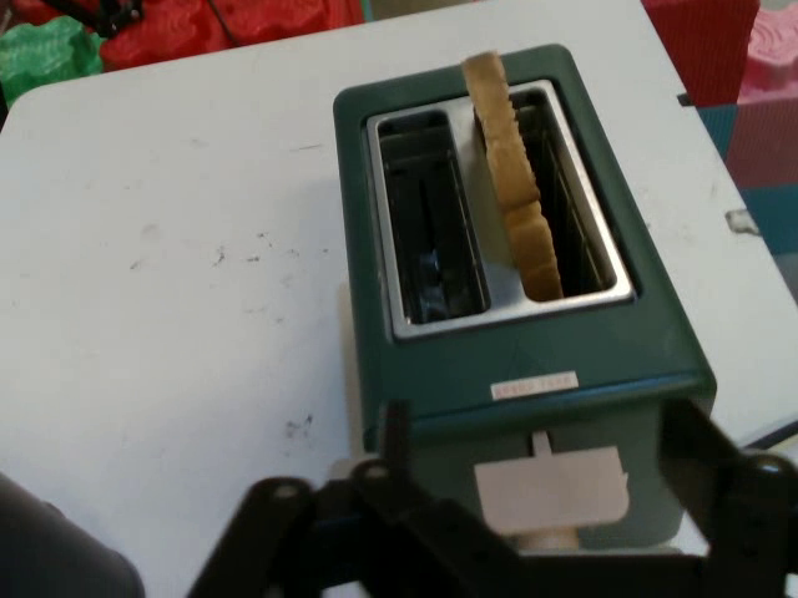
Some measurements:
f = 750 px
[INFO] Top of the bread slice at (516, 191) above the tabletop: 22.1 centimeters
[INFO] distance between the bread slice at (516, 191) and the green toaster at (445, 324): 5.9 centimeters
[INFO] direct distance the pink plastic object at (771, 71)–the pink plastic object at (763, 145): 10.2 centimeters
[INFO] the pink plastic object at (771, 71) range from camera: 93.0 centimeters
